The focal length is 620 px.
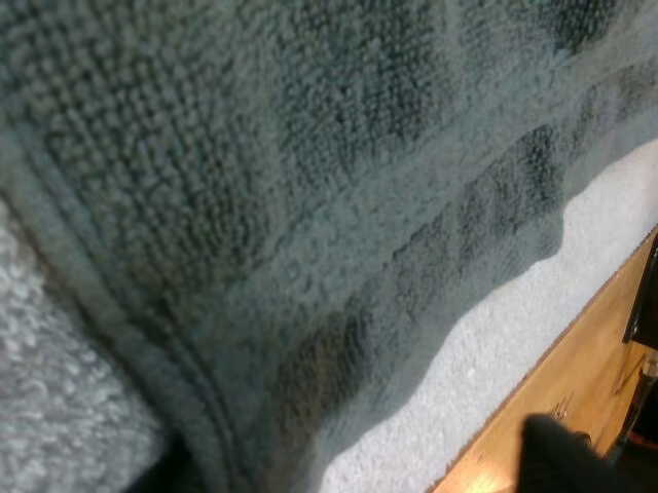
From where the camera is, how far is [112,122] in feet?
0.22

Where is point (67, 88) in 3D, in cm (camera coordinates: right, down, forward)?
(-2.7, -1.7, 6.2)

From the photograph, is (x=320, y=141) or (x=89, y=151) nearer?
(x=89, y=151)

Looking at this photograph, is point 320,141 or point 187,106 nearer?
point 187,106

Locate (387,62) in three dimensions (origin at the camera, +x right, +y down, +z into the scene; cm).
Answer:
(0.7, -3.1, 9.8)

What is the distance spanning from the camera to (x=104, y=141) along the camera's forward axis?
0.07 meters

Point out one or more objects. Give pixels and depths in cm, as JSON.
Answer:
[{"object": "wooden table", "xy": [556, 391], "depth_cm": 33.7}]

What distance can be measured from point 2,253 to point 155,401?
0.03 meters

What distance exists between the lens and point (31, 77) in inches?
2.34

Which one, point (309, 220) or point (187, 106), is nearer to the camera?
point (187, 106)

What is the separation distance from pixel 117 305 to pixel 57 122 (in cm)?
2.3

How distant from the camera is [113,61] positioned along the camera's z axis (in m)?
0.07

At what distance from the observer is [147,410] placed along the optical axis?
8.8 centimetres

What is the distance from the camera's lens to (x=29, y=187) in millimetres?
63

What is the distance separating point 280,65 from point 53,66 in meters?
0.03

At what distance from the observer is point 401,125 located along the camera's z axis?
0.348 feet

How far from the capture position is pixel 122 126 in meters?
0.07
